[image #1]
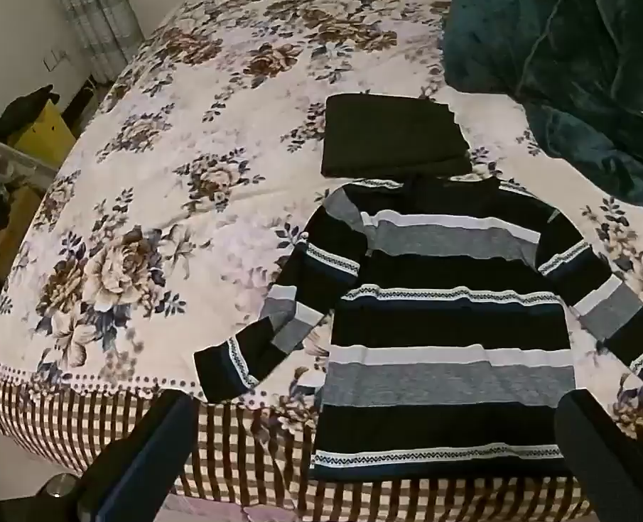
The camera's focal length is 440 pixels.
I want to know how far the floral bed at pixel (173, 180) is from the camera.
around 95.4cm
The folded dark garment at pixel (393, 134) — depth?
around 89.4cm
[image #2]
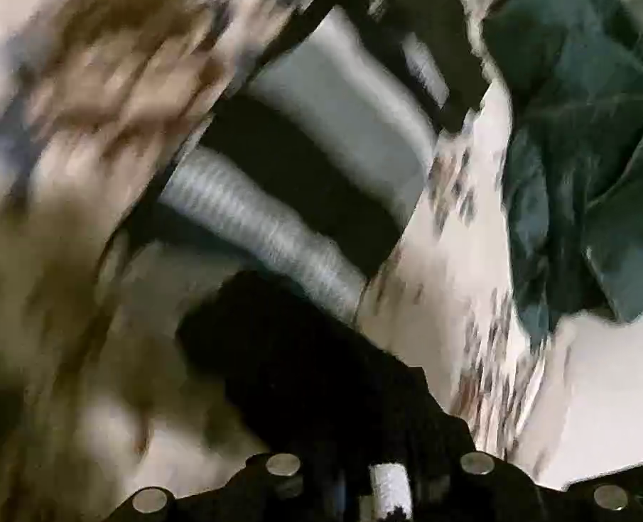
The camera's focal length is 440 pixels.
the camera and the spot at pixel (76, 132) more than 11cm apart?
yes
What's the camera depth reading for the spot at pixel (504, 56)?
around 68.7cm
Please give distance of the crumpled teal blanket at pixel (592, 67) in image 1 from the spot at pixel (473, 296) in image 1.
around 62.4cm
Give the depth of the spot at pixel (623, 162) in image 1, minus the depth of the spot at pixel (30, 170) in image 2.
54.3cm
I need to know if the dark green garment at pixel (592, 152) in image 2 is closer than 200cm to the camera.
yes
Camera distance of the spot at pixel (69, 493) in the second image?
around 19.1cm
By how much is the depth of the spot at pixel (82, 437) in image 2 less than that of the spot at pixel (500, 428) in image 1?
35.1cm
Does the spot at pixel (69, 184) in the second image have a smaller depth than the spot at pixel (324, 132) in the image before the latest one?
yes
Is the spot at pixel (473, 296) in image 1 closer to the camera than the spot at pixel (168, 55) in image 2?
no
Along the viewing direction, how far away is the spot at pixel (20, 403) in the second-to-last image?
around 74.1cm
